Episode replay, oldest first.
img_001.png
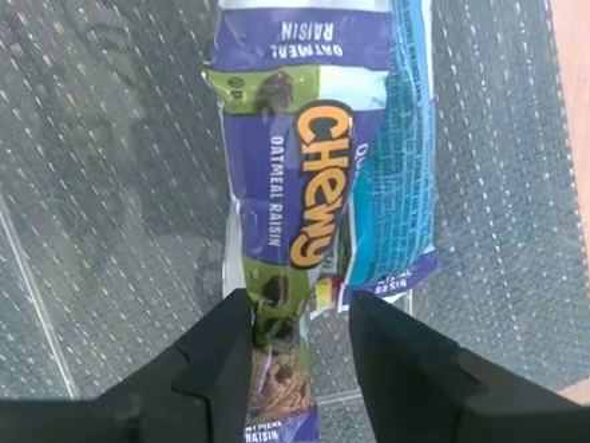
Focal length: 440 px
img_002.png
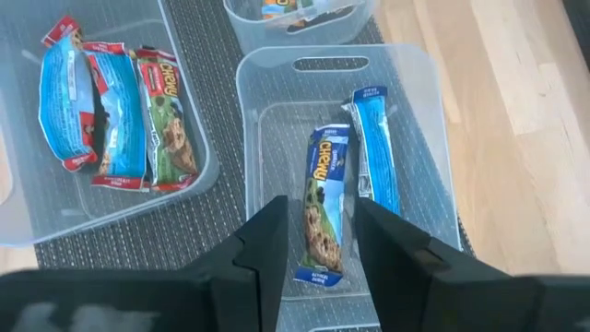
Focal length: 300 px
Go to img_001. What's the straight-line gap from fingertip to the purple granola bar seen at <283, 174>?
39 mm away.
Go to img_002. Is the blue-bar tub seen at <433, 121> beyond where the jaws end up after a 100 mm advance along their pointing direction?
yes
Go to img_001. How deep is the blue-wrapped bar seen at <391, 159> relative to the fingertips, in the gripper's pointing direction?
Roughly 6 mm ahead of the tips.
